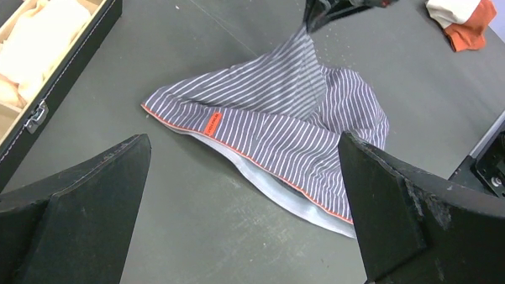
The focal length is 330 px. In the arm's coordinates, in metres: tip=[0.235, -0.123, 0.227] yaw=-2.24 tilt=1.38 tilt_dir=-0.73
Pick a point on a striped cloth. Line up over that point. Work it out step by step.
Striped cloth: pixel (274, 112)
Where the gripper would land: (180, 215)
Error right in the picture ≈ 0.091 m
Error up in the picture ≈ 0.111 m
Picture right, in the arm's axes = (cos(yaw), sin(yaw)) = (cos(-2.24), sin(-2.24)) = (-0.620, -0.784)
Picture up, in the arm's axes = (-sin(yaw), cos(yaw)) = (0.784, -0.620)
Move = error right × picture right + error up × picture up = 0.091 × (-0.620, -0.784) + 0.111 × (0.784, -0.620) = (0.031, -0.140) m
New position = tip + move = (0.235, -0.123) + (0.031, -0.140) = (0.266, -0.263) m
Length of the move = √(0.031² + (-0.140)²) = 0.143 m
Lined up to begin with (within 0.02 m)? 0.143 ≥ 0.02, so no
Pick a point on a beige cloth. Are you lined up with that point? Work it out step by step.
Beige cloth: pixel (37, 44)
Where the gripper would land: (180, 215)
Error right in the picture ≈ -0.153 m
Error up in the picture ≈ 0.132 m
Picture right, in the arm's axes = (cos(yaw), sin(yaw)) = (cos(-2.24), sin(-2.24)) = (-0.620, -0.784)
Picture up, in the arm's axes = (-sin(yaw), cos(yaw)) = (0.784, -0.620)
Move = error right × picture right + error up × picture up = -0.153 × (-0.620, -0.784) + 0.132 × (0.784, -0.620) = (0.198, 0.038) m
New position = tip + move = (0.235, -0.123) + (0.198, 0.038) = (0.433, -0.085) m
Length of the move = √(0.198² + 0.038²) = 0.202 m
Lined up (within 0.02 m)? 0.202 ≥ 0.02, so no
